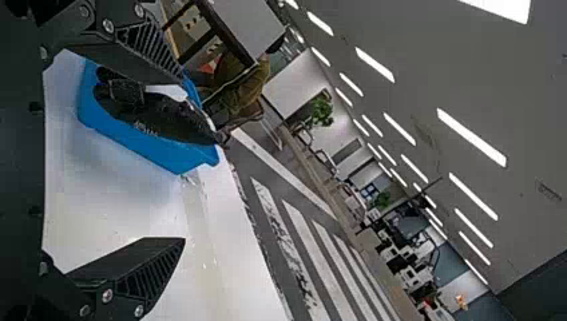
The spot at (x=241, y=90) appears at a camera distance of 1.98 metres.
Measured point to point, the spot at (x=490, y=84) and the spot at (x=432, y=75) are 0.97 metres apart.
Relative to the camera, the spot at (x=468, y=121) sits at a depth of 3.96 metres.
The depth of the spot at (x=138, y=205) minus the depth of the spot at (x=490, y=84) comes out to -2.69 metres.
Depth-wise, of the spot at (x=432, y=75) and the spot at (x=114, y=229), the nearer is the spot at (x=114, y=229).
